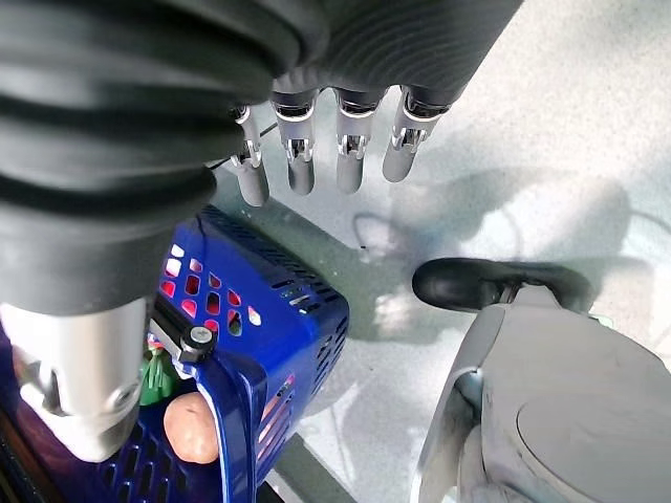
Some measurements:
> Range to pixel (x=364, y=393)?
Around 0.604 meters
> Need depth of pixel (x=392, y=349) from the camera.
Around 0.572 meters
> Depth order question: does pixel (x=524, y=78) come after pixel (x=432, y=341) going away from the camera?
Nope
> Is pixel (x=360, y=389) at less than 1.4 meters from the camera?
Yep
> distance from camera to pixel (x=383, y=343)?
Around 0.576 meters
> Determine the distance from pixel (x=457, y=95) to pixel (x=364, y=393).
Around 0.566 meters
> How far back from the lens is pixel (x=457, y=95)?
Around 0.119 meters
